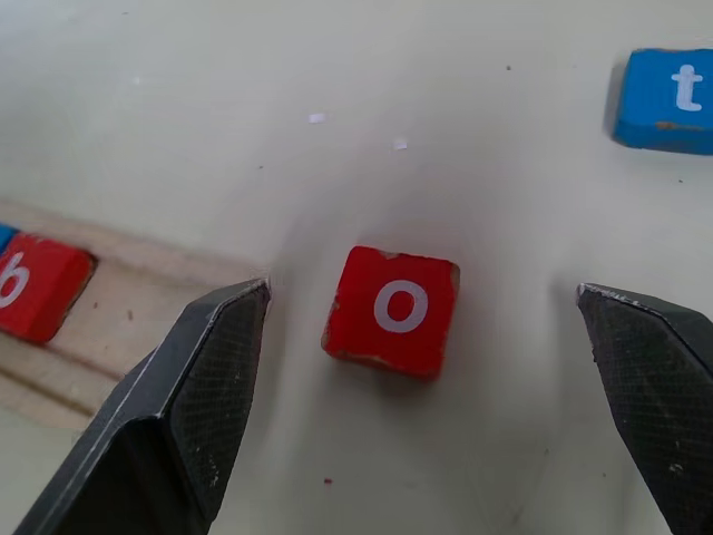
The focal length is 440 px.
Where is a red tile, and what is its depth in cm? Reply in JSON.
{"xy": [394, 301], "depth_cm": 10.3}
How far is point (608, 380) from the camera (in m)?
0.088
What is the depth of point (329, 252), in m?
0.122
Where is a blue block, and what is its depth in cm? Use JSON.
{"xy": [664, 114], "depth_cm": 11.6}
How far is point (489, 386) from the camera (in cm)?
10.1
